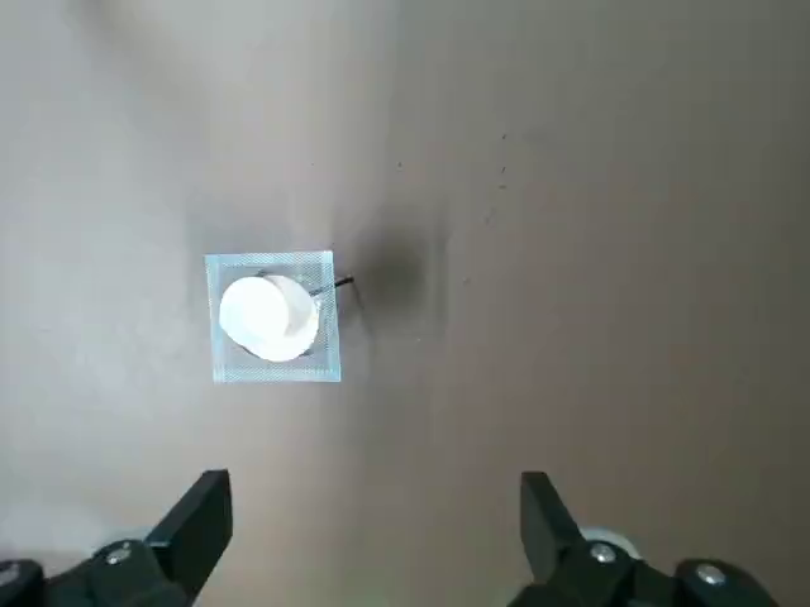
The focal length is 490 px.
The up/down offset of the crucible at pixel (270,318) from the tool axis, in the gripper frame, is 0.9cm up.
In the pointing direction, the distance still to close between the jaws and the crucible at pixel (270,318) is 29.8cm.
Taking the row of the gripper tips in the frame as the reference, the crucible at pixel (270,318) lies above it.
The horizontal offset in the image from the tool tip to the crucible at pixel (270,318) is 11.8cm left.
